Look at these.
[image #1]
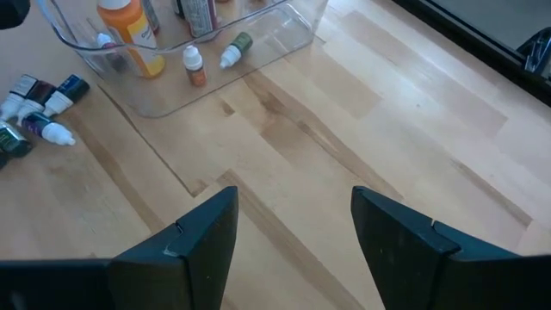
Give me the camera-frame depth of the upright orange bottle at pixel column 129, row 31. 24.5 cm.
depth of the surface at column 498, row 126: 30.2 cm.
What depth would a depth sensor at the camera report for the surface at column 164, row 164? 26.2 cm.
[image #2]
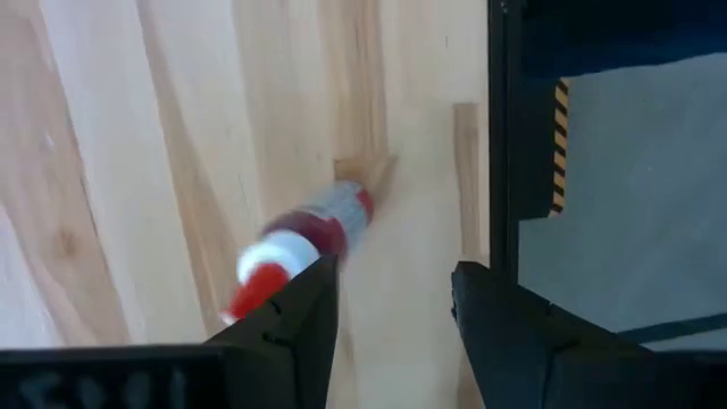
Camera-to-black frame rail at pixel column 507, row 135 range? 23.4 cm.
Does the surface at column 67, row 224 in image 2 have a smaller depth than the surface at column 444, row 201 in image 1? Yes.
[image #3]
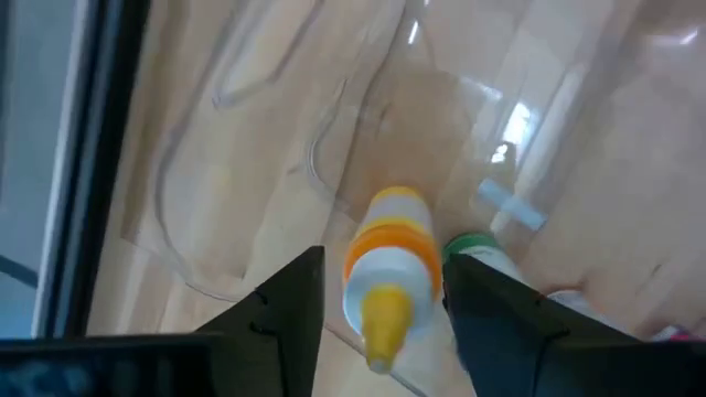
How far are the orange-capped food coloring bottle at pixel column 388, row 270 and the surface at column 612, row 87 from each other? 15.6 cm.
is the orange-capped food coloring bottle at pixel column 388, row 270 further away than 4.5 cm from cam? Yes.
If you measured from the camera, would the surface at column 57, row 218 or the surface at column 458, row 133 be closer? The surface at column 458, row 133.
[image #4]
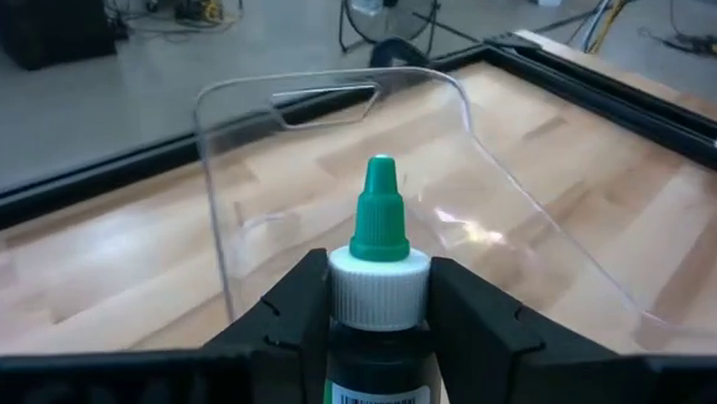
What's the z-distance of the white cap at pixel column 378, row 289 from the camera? 9.3 cm.
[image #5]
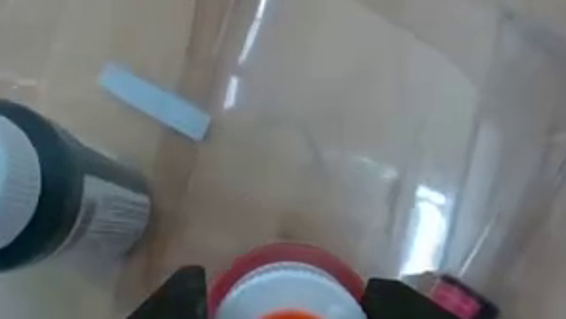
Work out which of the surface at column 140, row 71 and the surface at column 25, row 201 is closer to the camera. The surface at column 25, row 201.
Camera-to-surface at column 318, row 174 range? 19.4 cm.
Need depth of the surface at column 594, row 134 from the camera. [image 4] 45.3 cm.
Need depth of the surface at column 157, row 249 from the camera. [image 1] 6.1 cm.
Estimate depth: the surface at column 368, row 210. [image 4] 10.0 cm.
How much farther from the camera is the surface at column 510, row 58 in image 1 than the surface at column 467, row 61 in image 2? 10.1 cm.
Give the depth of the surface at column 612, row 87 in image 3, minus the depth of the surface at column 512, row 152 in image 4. -23.5 cm.
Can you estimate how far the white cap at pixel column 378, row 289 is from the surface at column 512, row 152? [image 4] 35.7 cm.
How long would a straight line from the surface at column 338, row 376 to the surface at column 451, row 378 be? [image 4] 2.6 cm.
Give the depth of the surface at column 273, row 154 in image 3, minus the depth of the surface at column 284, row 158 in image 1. -6.2 cm.
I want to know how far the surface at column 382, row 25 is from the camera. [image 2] 20.9 cm.
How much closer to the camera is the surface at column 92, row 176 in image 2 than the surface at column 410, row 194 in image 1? 6.4 cm.
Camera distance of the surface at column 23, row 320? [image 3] 26.8 cm.
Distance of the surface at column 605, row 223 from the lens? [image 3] 19.0 cm.
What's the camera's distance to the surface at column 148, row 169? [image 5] 19.4 cm.
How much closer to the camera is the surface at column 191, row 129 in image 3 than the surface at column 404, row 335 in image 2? 4.2 cm.
